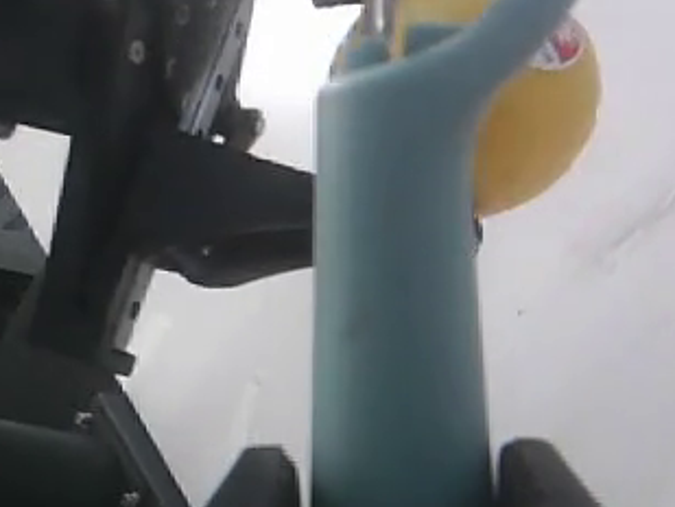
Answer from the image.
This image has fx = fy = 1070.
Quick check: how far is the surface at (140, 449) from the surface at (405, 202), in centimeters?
Roughly 48 centimeters.
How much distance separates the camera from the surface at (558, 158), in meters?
It's 0.24 meters away.
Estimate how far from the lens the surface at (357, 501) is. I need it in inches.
The depth is 4 inches.
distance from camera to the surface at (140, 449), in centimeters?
I'd say 57 centimeters.
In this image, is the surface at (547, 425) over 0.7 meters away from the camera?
nope
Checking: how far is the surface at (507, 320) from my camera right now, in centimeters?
Its depth is about 46 centimeters.
